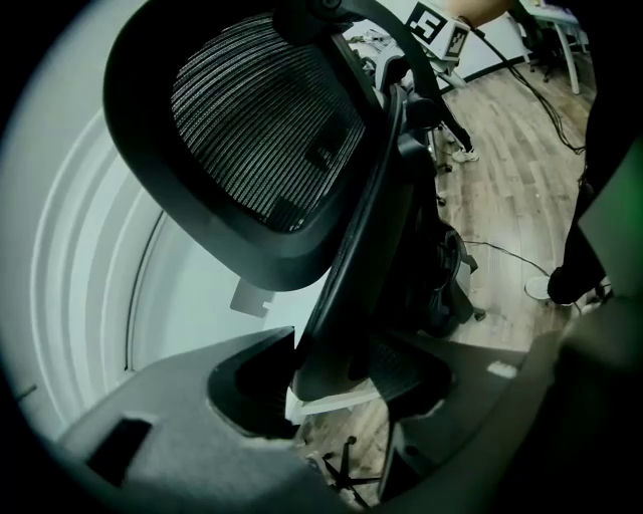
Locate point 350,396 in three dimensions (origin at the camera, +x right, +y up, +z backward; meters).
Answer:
(0.135, -0.723, -0.609)

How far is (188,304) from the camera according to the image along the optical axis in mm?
868

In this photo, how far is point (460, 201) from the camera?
884 millimetres

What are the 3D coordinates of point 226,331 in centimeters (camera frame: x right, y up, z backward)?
(-76.2, -59.8, -99.7)

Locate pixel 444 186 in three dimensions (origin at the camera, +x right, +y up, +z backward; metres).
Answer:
(1.021, 0.591, -1.020)

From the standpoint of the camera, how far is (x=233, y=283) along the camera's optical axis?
1047 millimetres

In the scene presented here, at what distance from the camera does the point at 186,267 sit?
2.867 ft

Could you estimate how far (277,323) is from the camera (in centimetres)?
82.2

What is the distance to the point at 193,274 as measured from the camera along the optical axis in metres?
0.899

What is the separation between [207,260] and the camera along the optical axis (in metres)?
0.954

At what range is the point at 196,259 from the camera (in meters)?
0.912

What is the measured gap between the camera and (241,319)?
1.042 metres

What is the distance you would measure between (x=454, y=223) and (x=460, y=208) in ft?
0.459
